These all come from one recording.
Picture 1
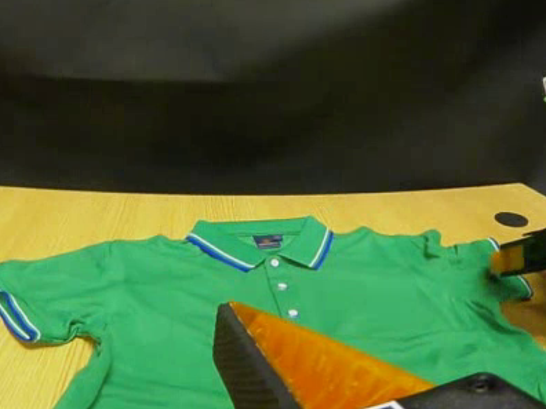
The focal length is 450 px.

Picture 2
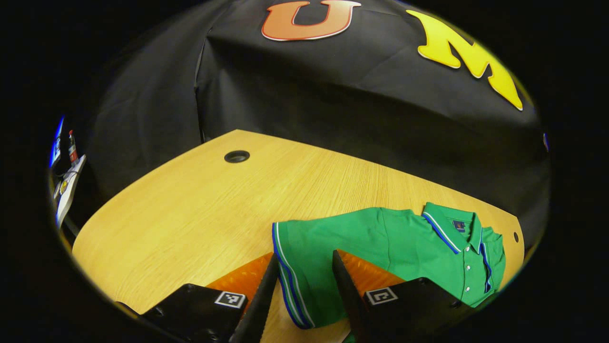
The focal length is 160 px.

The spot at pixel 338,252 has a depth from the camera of 12.9 cm.
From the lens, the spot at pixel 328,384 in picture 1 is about 10.2 cm away.
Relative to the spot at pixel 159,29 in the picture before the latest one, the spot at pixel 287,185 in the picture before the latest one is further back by 15.4 cm.
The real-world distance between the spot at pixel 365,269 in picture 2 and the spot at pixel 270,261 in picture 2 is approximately 8.1 cm.
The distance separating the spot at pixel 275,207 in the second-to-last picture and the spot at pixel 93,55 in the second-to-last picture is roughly 34.5 cm.
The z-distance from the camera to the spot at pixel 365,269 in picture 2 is 8.9 cm.
